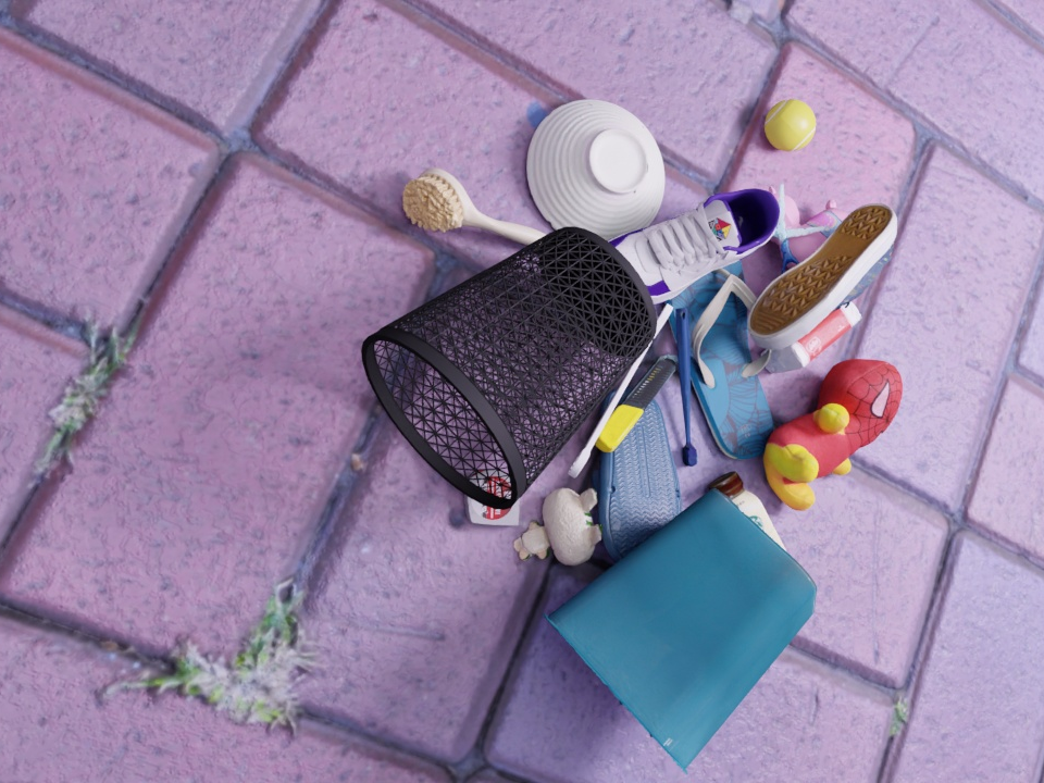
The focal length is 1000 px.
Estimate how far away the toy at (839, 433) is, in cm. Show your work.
Edge pixels: (892, 364), (773, 492)
Real span parallel to the image plane: about 21.4 cm
Apparent span = sqrt((892 - 773)^2 + (492 - 364)^2) = 175 px
Depth = focal length * real span / apparent span = 1000 * 21.4 / 175 = 122.3 cm
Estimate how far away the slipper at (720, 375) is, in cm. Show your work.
Edge pixels: (715, 270), (734, 459)
Real span parallel to the image plane: about 23.0 cm
Apparent span = sqrt((734 - 715)^2 + (459 - 270)^2) = 190 px
Depth = focal length * real span / apparent span = 1000 * 23.0 / 190 = 121.1 cm
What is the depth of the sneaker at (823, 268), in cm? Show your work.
Edge pixels: (753, 339), (895, 215)
Real span parallel to the image plane: about 22.6 cm
Apparent span = sqrt((895 - 753)^2 + (339 - 215)^2) = 189 px
Depth = focal length * real span / apparent span = 1000 * 22.6 / 189 = 119.6 cm
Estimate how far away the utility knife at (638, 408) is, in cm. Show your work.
Edge pixels: (671, 355), (600, 451)
Real span parallel to the image plane: about 13.7 cm
Apparent span = sqrt((671 - 600)^2 + (451 - 355)^2) = 119 px
Depth = focal length * real span / apparent span = 1000 * 13.7 / 119 = 115.1 cm
